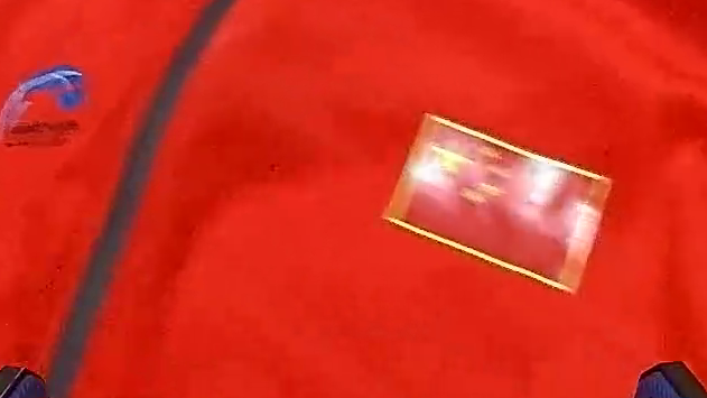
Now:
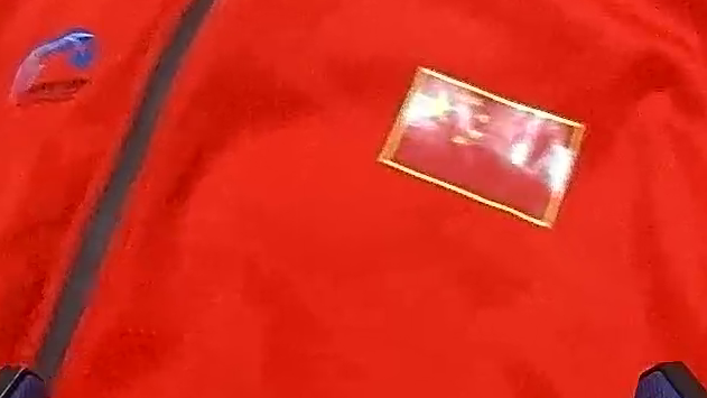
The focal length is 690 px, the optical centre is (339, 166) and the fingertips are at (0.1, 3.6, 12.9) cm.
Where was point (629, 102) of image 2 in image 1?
[659, 155]
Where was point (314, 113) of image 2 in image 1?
[317, 164]
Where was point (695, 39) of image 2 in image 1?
out of view
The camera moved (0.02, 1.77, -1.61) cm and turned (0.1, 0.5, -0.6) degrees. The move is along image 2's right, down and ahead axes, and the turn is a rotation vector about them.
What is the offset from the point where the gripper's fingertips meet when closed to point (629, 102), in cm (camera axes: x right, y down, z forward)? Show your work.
Same point in image 1: (659, 155)
Lens distortion: noticeable, but triangulation still works here
Without the rotation = (659, 155) rotated by (-0.1, -0.5, 0.6) degrees = (652, 160)
Disparity in y = 160 − 102 = 58 px
Pixels from centre = 160 − 166 = -6 px
Depth = (focal length × move down − pixels from centre × move ahead) ÷ disparity = (690 × 1.77 − (-6) × (-1.61)) ÷ 58 = (1221.3 − 9.66) ÷ 58 = 1211.64 ÷ 58 = 20.9 cm
Right of the camera ≈ 9.4 cm
Down from the camera ≈ -2.1 cm
From the fingertips = (right, down, depth) − fingertips = (9.4, -2.1, 20.9) − (0.1, 3.6, 12.9) = (9.3, -5.7, 8.0) cm
Is that point where the fingertips would close? no
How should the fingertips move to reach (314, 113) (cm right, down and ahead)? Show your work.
Same point in image 1: (317, 164)
Lens distortion: small
Without the rotation = (317, 164) rotated by (-0.1, -0.5, 0.6) degrees = (311, 165)
Disparity in y = 165 − 113 = 52 px
Pixels from centre = 165 − 166 = -1 px
Depth = (focal length × move down − pixels from centre × move ahead) ÷ disparity = (690 × 1.77 − (-1) × (-1.61)) ÷ 52 = (1221.3 − 1.61) ÷ 52 = 1219.69 ÷ 52 = 23.5 cm
Right of the camera = (x − centre x) × depth ÷ focal length = (314 − 339) × 23.5 ÷ 690 = -0.9 cm
Down from the camera = (y − centre y) × depth ÷ focal length = (113 − 166) × 23.5 ÷ 690 = -1.8 cm
From the fingertips = (right, down, depth) − fingertips = (-0.9, -1.8, 23.5) − (0.1, 3.6, 12.9) = (-1.0, -5.4, 10.6) cm
Is that point where the fingertips would close? no
